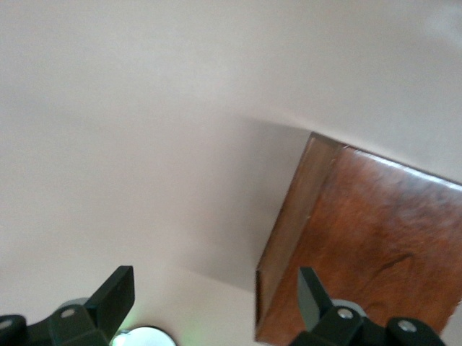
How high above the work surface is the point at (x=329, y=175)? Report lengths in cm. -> about 21.2 cm
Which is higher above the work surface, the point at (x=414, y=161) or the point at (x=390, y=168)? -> the point at (x=390, y=168)
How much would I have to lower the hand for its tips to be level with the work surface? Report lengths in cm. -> about 45.0 cm
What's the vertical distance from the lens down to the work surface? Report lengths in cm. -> about 59.5 cm
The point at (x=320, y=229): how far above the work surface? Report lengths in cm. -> about 21.2 cm
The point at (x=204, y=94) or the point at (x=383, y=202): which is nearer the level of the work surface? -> the point at (x=204, y=94)
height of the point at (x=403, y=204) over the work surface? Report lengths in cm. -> about 21.3 cm
